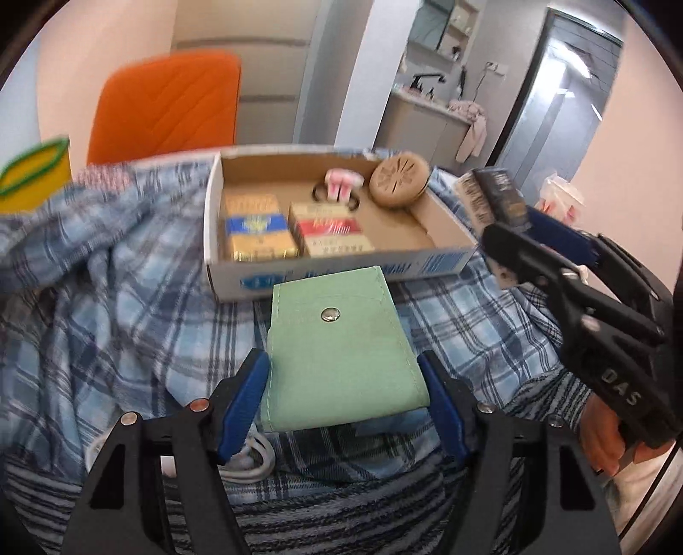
Can you see whether the spot at (264, 381) or the spot at (403, 147) is farther from the camera?
=> The spot at (403, 147), I'd say.
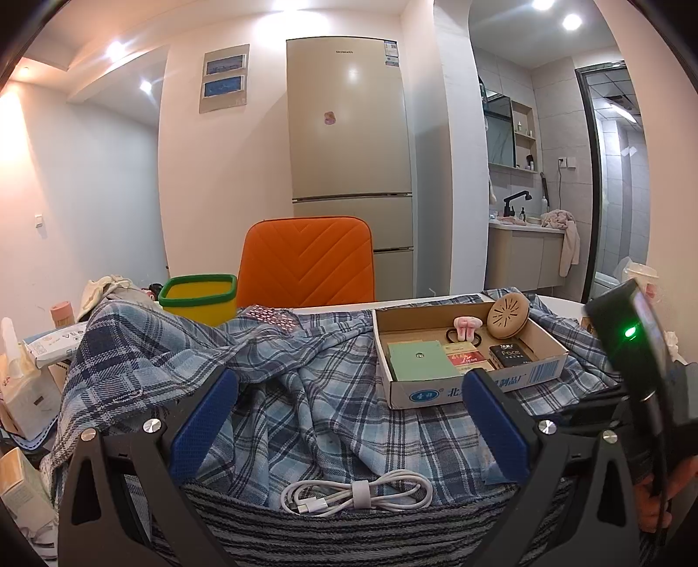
Can you see whether the spot at (218, 332) or the spot at (409, 321) is farther from the camera?
=> The spot at (409, 321), I'd say.
